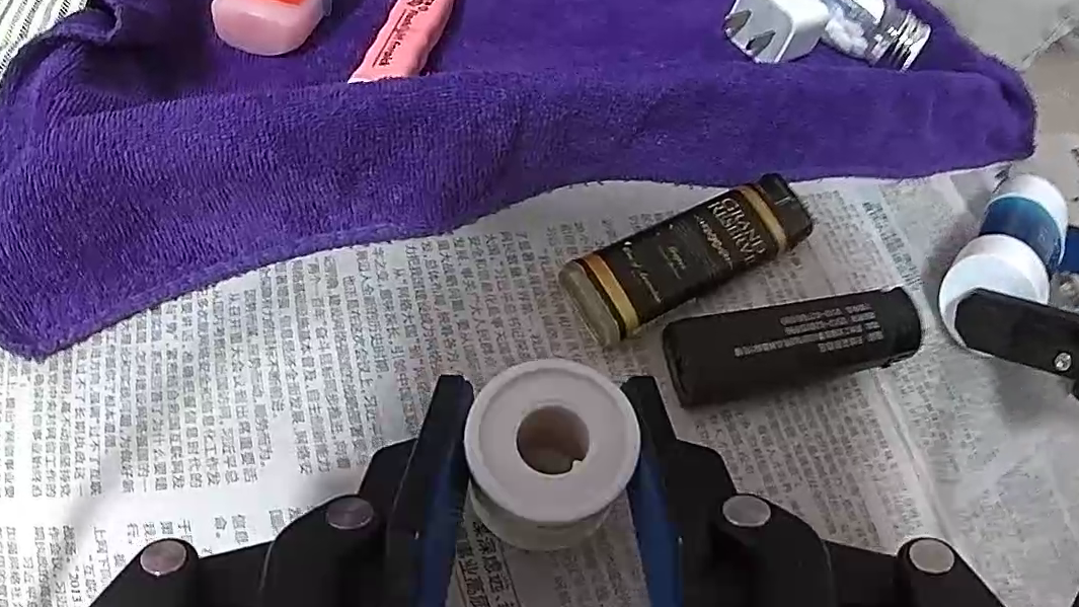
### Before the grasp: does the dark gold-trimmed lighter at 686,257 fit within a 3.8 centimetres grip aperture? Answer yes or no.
Yes.

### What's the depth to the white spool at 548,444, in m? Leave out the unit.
0.106

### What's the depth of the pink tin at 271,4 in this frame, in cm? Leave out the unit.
15.9

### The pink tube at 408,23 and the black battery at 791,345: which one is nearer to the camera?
black battery

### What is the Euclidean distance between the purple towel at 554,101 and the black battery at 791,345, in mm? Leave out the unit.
82

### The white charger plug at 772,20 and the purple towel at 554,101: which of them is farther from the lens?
white charger plug

